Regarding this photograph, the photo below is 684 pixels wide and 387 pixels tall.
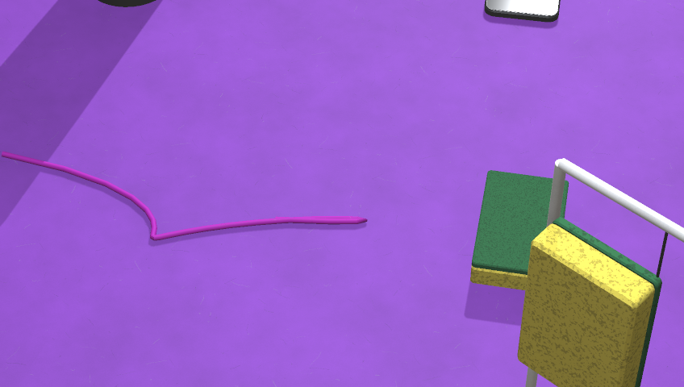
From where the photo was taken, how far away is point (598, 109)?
154.8 centimetres

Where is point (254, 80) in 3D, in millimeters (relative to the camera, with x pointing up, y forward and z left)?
(102, 1572, 78)

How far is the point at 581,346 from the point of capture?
39.47 inches

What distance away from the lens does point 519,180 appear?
57.23 inches

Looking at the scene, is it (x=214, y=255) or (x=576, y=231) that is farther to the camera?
(x=214, y=255)

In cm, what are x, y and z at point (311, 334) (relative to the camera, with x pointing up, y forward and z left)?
(-11.1, 137.8, 2.4)

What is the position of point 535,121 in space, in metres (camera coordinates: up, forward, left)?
(0.063, 1.538, -0.169)

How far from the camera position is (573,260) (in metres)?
0.97

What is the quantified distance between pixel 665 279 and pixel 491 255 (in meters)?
0.14

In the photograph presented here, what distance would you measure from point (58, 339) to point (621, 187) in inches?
19.17

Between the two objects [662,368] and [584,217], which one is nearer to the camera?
[662,368]

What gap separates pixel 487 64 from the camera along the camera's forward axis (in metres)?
1.59

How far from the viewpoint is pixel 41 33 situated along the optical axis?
1.61 meters

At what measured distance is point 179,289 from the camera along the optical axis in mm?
1408

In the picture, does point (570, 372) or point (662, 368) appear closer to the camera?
point (570, 372)

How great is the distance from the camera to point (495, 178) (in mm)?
1455

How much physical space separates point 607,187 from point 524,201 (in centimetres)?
49.3

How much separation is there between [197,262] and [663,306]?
1.236ft

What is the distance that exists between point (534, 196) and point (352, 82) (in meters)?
0.22

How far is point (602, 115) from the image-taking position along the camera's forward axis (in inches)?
60.73

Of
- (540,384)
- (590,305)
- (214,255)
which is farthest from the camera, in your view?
(214,255)

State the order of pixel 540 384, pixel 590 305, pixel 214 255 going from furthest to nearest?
pixel 214 255 → pixel 540 384 → pixel 590 305

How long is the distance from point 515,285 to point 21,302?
0.40 m
